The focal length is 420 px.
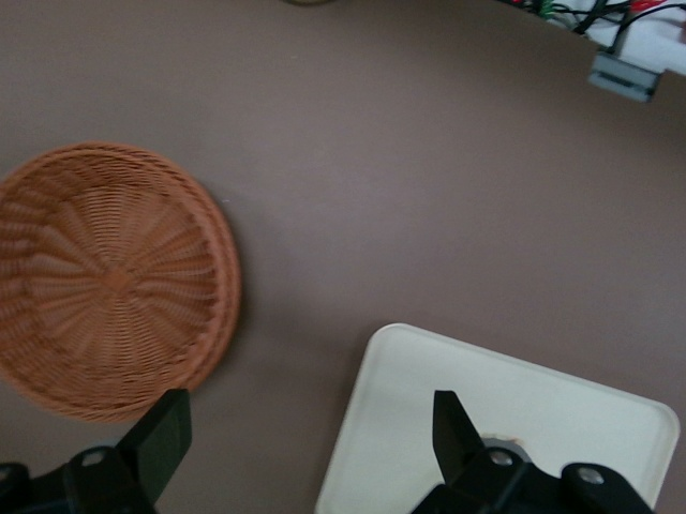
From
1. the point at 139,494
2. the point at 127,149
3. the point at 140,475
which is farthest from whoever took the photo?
the point at 127,149

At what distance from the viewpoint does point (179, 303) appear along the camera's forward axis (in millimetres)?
472

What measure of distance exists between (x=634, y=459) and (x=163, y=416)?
570mm

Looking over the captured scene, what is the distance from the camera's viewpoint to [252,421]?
49.1cm

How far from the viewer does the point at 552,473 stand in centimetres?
48.0

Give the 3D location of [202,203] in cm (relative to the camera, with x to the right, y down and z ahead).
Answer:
(-14.7, -6.0, 42.3)

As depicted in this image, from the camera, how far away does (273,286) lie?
0.485 meters

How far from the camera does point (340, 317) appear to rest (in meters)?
0.487

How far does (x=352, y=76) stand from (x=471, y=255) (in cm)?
24.9

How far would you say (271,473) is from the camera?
1.618 ft

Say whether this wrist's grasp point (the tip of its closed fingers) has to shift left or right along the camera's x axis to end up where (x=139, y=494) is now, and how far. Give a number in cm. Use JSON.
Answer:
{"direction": "left", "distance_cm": 3.0}

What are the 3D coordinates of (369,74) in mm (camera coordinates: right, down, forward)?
(27, -217, 478)

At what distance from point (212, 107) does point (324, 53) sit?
0.470 feet

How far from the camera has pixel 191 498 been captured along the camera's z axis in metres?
0.494

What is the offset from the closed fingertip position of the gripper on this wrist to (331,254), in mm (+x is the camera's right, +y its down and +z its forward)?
(-4, -62, 321)

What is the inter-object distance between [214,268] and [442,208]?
269 millimetres

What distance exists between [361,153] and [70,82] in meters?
0.347

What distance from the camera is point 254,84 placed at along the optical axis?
0.478m

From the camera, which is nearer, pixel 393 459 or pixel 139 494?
pixel 139 494

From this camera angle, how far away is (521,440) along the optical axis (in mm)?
489

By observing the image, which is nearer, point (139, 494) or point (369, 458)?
point (139, 494)

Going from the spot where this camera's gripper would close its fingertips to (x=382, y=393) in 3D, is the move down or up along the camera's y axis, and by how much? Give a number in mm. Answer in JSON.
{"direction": "down", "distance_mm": 101}

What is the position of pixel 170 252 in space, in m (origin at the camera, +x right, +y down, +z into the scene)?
(-0.198, -0.012, 0.468)

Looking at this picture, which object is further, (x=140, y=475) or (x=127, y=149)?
(x=127, y=149)

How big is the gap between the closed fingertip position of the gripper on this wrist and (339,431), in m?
0.360

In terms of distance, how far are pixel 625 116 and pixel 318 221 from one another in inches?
14.79

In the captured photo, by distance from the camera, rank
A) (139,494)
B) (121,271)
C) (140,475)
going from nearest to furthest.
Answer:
(139,494) < (140,475) < (121,271)
